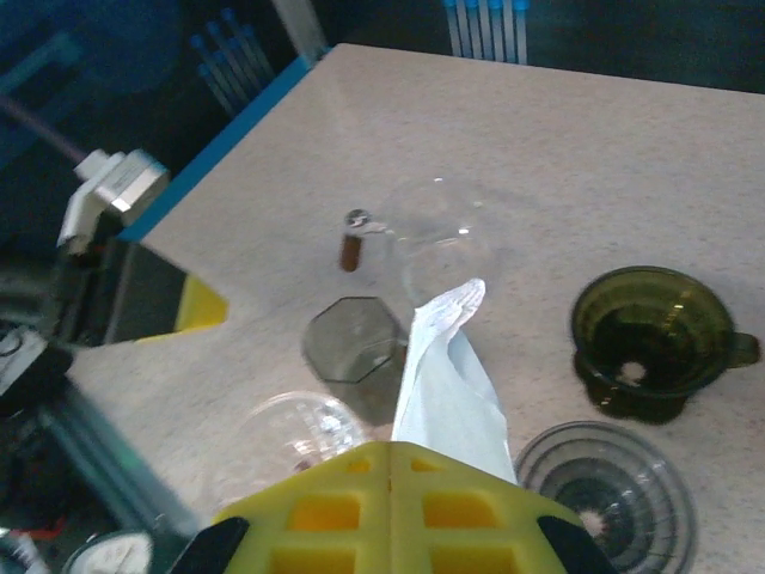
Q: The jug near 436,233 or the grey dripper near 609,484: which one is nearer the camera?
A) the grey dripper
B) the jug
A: A)
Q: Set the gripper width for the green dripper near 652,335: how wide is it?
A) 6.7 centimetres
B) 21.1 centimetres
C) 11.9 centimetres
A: C)
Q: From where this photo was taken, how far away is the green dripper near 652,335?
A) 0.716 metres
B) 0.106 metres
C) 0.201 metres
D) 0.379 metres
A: D)
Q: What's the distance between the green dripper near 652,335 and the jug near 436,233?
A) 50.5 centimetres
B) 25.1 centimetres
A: B)
